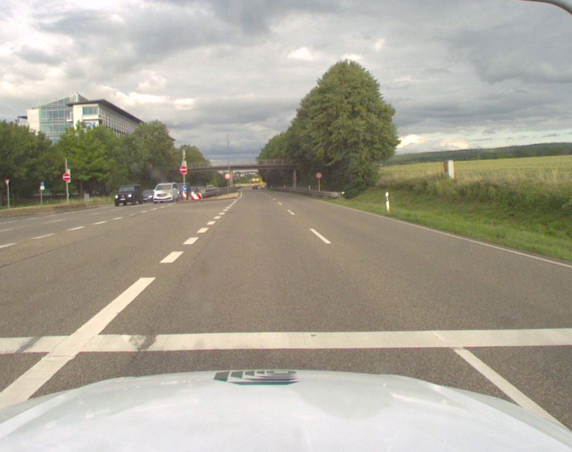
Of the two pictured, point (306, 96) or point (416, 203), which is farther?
point (306, 96)

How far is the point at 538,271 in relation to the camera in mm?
8718

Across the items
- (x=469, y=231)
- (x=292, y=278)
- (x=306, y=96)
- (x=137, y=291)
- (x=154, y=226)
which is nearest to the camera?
(x=137, y=291)

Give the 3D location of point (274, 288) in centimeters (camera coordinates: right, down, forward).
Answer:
(-19, 88, 740)

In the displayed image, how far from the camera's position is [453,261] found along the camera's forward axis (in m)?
9.80

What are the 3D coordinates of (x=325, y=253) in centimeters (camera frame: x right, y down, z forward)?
(80, 56, 1091)

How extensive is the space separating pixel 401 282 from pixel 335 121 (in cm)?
4070

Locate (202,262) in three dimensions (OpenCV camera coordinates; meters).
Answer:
(-1.66, 0.69, 9.80)

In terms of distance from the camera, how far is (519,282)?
25.5 ft

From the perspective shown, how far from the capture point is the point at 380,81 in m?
51.7

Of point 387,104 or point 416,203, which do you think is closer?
point 416,203

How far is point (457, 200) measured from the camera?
85.7ft

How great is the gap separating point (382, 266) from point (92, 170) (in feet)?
246

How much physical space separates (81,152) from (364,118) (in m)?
46.8

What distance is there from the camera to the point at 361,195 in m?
46.5

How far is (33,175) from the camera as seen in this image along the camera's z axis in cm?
5581

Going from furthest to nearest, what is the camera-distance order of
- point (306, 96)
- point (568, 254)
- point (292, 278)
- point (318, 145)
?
point (306, 96), point (318, 145), point (568, 254), point (292, 278)

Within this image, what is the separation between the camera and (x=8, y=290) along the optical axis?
7.36 m

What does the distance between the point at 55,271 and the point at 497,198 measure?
18.7m

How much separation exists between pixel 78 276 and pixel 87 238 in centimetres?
678

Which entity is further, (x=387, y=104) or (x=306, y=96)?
(x=306, y=96)

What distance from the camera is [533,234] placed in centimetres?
1431

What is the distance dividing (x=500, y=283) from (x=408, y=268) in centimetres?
168
